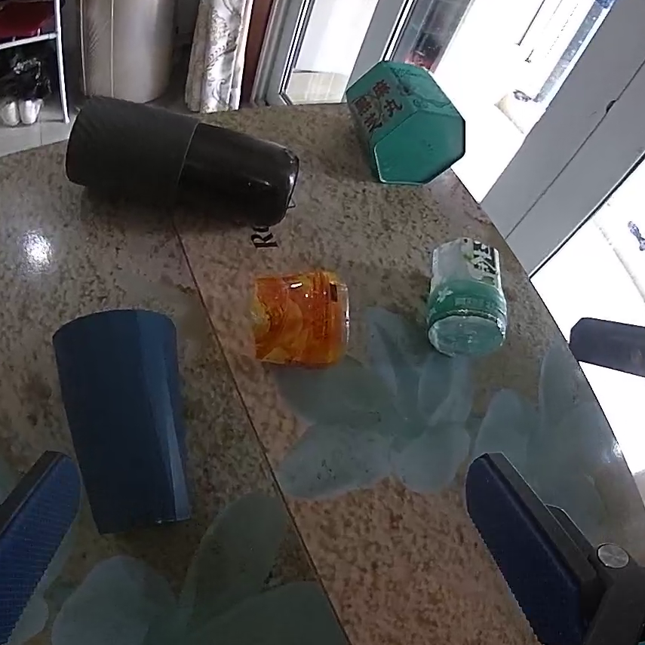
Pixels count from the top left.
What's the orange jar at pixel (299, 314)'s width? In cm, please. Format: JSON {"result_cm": 5.9}
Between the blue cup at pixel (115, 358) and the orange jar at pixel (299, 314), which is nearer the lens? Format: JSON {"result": "blue cup"}
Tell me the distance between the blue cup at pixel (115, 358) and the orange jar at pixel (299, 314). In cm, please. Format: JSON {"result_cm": 11.3}
